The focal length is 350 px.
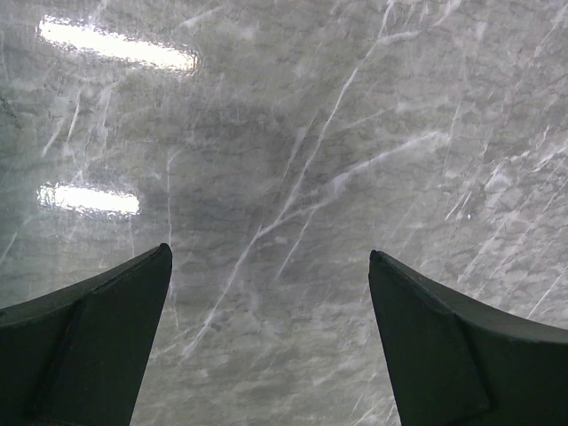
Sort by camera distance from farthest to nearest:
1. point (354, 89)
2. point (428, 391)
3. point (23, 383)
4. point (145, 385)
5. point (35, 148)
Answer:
point (145, 385) > point (354, 89) > point (35, 148) > point (428, 391) > point (23, 383)

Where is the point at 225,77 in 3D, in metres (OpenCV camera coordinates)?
(-0.033, -0.080, 0.201)

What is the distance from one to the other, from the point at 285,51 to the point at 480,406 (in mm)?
196

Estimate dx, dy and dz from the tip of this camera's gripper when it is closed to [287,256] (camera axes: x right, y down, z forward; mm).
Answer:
(10, 11, 98)

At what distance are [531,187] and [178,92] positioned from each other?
11.23 inches

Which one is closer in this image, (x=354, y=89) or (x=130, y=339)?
(x=130, y=339)

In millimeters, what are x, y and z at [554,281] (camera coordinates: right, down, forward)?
(262, 64, 331)

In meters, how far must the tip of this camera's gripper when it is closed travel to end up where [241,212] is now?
0.09

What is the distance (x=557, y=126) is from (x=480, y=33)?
0.356ft

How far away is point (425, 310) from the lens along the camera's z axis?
0.296ft

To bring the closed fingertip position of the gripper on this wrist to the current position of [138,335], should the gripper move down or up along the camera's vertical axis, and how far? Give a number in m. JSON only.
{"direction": "down", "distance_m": 0.023}

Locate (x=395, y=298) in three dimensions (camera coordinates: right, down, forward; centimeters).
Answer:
(3.7, 2.8, 11.5)

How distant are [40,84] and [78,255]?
0.10 metres

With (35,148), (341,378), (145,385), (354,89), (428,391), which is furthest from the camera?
(341,378)

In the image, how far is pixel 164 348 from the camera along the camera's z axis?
0.805ft

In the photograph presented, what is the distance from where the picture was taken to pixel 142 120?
0.645 feet

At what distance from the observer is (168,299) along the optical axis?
23.4 centimetres

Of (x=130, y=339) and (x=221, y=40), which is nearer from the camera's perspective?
(x=130, y=339)

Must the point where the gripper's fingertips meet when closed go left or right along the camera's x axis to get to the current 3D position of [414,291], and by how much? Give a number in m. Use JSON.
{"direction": "right", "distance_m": 0.043}

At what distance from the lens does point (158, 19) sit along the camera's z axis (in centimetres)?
18.3

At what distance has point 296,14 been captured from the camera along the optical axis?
0.657ft

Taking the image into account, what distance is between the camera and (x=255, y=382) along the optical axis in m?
0.28

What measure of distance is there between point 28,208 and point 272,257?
15.0 cm

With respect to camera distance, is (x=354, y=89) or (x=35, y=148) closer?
(x=35, y=148)

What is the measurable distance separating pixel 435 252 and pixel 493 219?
0.06 m

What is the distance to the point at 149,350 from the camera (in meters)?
0.12

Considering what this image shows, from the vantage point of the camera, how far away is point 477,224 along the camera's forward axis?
28.4 centimetres
